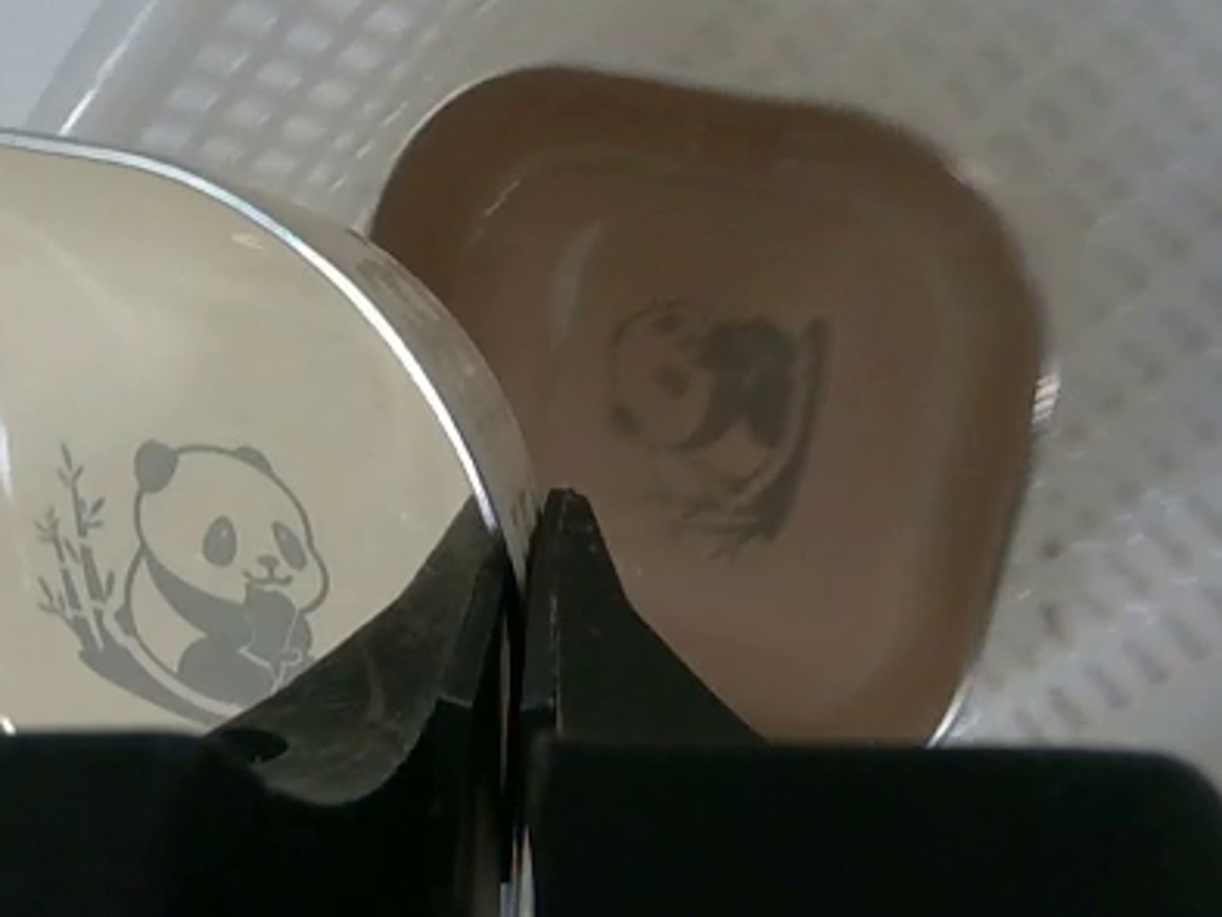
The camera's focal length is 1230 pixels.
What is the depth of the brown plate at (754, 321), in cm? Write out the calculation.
Physical size ≈ 15.1 cm
Opposite edges: (554, 68), (980, 623)
Apparent size = sqrt((980 - 554)^2 + (623 - 68)^2) = 700 px
Depth = focal length * physical size / apparent size = 1230 * 15.1 / 700 = 26.5 cm
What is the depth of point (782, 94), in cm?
26.4
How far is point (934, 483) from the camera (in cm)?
24.2
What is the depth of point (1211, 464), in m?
0.23
